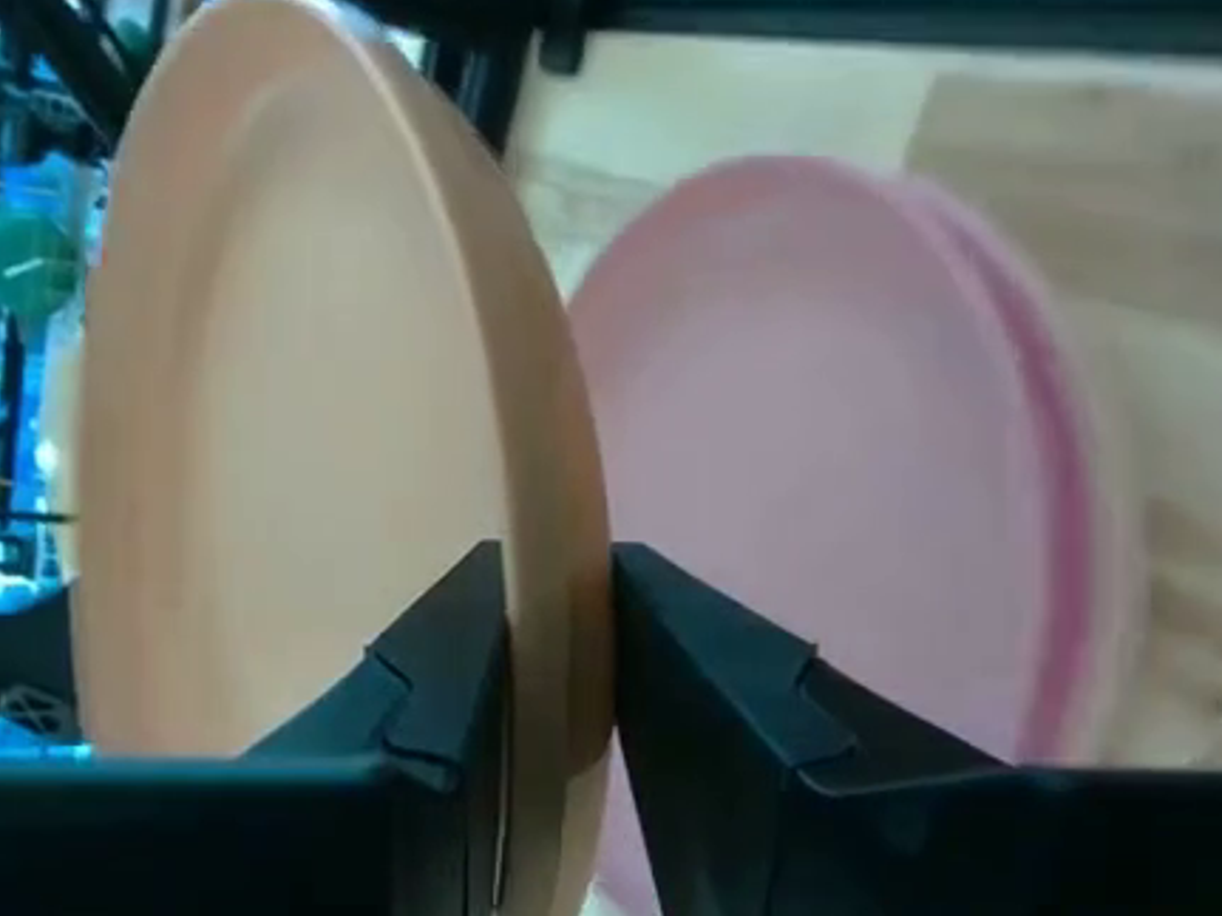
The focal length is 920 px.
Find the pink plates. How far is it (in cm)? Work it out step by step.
Position in the image: (843, 475)
Opposite edges: (599, 257), (1131, 572)
Size in the image = sqrt((1131 - 599)**2 + (572 - 257)**2) = 618 px
True size ~ 16.8 cm
Depth = focal length * true size / size in the image = 920 * 16.8 / 618 = 25.0 cm
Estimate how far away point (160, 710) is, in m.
0.217
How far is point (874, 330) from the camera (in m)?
0.239
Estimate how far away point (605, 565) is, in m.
0.093
